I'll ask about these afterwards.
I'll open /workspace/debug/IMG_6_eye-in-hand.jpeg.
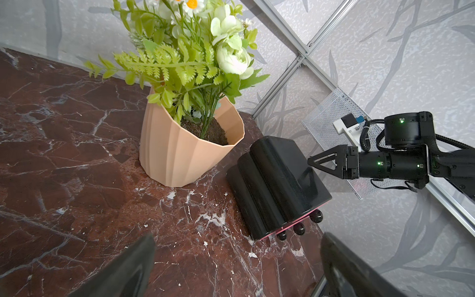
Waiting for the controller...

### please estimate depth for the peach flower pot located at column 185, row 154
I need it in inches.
11.3 inches

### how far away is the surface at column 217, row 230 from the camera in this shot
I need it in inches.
15.5 inches

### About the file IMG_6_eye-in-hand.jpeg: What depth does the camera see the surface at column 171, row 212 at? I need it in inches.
13.9 inches

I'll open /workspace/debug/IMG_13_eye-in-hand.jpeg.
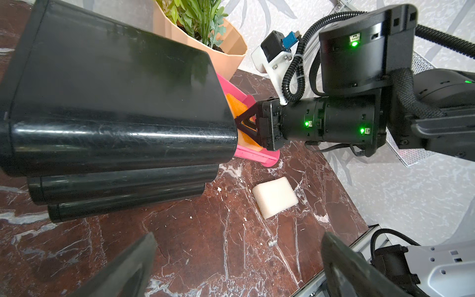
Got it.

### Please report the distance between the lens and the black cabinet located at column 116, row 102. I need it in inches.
5.7 inches

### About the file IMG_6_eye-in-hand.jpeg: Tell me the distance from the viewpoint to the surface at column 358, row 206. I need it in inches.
25.8 inches

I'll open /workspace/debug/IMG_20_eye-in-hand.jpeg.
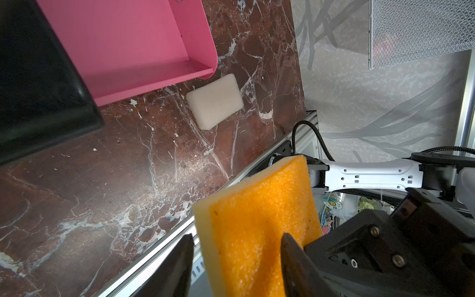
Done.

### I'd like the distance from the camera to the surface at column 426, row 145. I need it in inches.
19.1 inches

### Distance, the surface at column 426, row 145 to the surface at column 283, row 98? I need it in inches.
17.1 inches

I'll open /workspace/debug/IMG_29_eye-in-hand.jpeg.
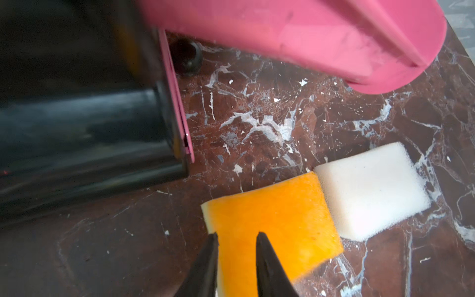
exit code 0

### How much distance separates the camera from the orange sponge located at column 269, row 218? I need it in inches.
5.5 inches

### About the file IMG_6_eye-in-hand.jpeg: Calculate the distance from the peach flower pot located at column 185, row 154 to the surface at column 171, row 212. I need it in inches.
5.7 inches

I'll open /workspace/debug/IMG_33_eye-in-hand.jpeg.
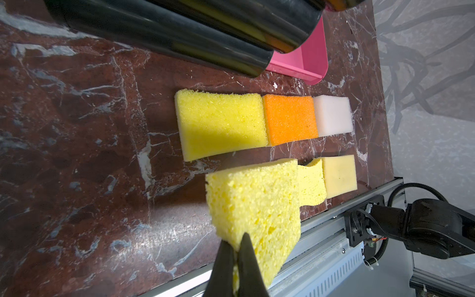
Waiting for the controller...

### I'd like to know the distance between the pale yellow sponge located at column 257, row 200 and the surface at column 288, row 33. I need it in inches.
5.5 inches

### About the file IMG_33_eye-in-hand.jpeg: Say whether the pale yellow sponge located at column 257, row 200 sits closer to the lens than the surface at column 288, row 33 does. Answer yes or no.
yes

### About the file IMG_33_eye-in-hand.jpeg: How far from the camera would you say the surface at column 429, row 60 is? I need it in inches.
20.5 inches

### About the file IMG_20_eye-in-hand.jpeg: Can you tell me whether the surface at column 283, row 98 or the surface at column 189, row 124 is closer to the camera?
the surface at column 189, row 124

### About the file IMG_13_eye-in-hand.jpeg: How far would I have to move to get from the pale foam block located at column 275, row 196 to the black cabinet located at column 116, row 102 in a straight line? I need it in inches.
13.8 inches

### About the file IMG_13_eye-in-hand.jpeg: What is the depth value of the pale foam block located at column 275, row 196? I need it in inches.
15.6 inches

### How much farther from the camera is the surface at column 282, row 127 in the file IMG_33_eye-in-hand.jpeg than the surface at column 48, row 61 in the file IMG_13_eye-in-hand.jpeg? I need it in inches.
4.6 inches

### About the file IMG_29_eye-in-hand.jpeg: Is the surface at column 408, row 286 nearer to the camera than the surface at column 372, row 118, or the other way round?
the surface at column 408, row 286

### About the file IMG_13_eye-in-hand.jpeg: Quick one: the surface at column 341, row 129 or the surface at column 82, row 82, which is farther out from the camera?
the surface at column 341, row 129

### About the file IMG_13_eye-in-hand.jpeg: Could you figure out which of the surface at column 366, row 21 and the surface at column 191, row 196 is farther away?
the surface at column 191, row 196

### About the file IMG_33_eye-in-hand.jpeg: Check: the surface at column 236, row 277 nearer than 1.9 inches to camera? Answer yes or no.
no

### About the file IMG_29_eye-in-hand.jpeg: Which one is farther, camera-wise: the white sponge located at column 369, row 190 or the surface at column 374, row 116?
the surface at column 374, row 116

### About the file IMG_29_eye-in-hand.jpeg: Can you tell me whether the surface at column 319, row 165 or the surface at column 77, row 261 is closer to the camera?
the surface at column 77, row 261

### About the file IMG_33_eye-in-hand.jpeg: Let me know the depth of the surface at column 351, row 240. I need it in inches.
13.7 inches

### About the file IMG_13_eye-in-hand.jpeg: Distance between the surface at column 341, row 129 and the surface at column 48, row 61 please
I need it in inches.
11.1 inches

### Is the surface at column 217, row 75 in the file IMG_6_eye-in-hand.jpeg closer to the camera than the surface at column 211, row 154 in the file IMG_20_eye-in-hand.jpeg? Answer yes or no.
yes

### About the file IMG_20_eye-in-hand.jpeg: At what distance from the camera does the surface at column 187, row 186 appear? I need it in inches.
13.0 inches

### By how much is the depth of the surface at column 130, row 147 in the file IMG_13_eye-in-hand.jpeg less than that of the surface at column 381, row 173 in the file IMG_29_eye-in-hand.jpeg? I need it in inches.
1.1 inches

